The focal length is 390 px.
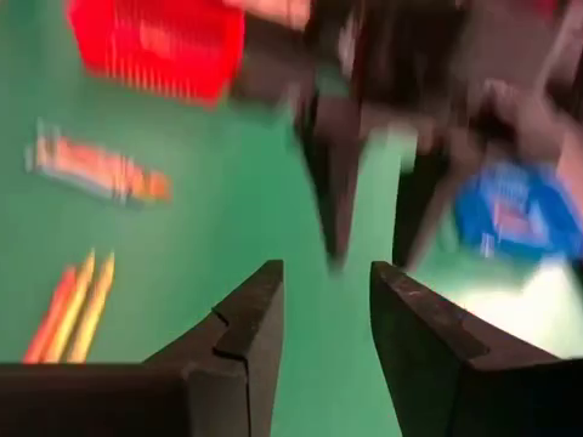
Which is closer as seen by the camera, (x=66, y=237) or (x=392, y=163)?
(x=66, y=237)

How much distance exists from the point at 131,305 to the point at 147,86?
9.04 inches

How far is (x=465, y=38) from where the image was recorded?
144 millimetres

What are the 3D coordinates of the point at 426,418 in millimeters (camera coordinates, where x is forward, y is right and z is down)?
(73, 25, 37)

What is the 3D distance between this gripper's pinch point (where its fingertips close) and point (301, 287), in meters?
0.227

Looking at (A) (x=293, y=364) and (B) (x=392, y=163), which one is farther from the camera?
(B) (x=392, y=163)

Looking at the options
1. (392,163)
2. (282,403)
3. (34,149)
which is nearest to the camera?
(282,403)

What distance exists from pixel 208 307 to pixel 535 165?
0.759ft

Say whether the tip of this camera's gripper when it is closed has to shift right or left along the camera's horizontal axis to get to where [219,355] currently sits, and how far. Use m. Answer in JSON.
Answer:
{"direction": "left", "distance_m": 0.023}

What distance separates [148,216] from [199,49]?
244 millimetres

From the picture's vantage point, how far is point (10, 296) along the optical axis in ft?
0.814

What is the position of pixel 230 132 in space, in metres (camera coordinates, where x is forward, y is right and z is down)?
(0.403, -0.062, -0.087)

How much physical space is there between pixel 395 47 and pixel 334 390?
0.775 feet

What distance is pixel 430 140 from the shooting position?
0.219 meters

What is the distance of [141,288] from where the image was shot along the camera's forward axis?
28.2 cm

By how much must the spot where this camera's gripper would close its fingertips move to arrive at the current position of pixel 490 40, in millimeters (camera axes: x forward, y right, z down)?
(32, 61, -83)

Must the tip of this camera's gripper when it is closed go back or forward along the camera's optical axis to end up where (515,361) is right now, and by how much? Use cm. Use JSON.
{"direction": "back", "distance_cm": 5.1}

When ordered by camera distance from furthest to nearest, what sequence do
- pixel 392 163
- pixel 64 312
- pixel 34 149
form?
pixel 392 163, pixel 34 149, pixel 64 312

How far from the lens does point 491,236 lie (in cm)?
42.4

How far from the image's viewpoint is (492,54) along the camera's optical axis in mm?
143

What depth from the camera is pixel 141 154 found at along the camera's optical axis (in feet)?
1.135

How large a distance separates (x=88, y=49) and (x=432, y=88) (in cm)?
32.3

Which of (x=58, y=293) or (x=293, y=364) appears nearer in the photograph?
(x=58, y=293)

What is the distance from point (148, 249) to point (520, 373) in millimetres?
286

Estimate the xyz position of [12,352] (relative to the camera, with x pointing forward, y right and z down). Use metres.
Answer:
(0.233, -0.164, 0.079)

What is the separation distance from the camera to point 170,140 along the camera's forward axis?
1.209 feet

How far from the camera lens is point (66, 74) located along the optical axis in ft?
1.195
